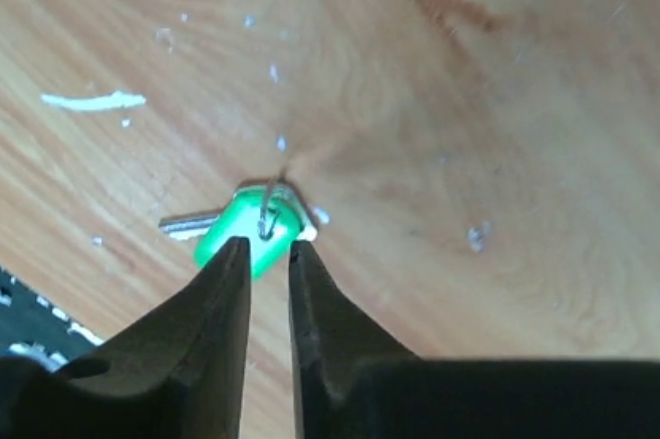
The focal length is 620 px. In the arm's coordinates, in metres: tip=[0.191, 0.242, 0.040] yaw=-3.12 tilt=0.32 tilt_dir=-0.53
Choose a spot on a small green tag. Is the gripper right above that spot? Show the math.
Small green tag: at (241, 216)
Spot straight below the gripper: (299, 182)
Offset right in the image ≈ -0.015 m
Offset up in the image ≈ -0.013 m
Image right, in the arm's axes = (cos(yaw), sin(yaw)) = (cos(-3.12), sin(-3.12)) = (-1.000, -0.022)
Image up, in the arm's axes = (-sin(yaw), cos(yaw)) = (0.022, -1.000)
Move = offset right × image right + offset up × image up = -0.015 × (-1.000, -0.022) + (-0.013) × (0.022, -1.000) = (0.015, 0.013) m
Target = tip + move = (0.191, 0.242) + (0.015, 0.013) = (0.206, 0.255) m
Length of the move = √(0.015² + 0.013²) = 0.01985 m
Lined up (within 0.02 m)? 0.01985 < 0.02, so yes
